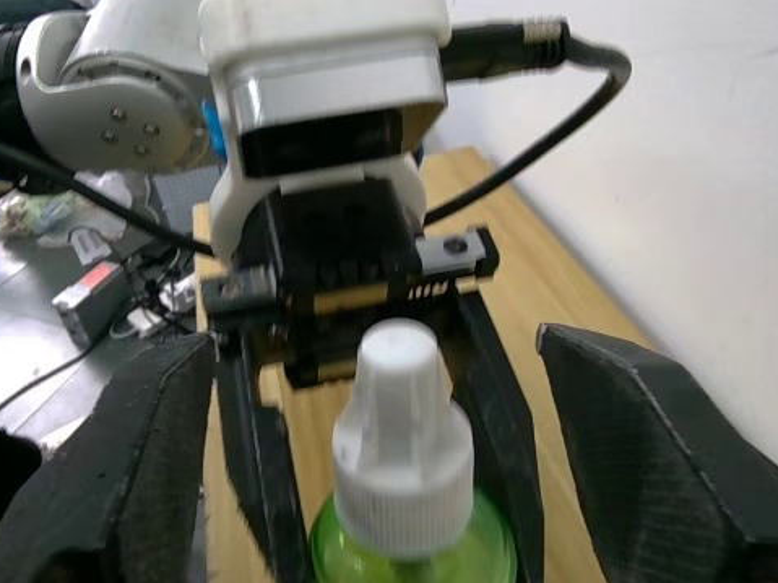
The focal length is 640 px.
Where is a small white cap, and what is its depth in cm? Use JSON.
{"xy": [403, 447], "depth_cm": 10.5}
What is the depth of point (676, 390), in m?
0.075
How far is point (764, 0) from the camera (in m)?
0.272
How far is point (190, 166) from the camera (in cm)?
24.9
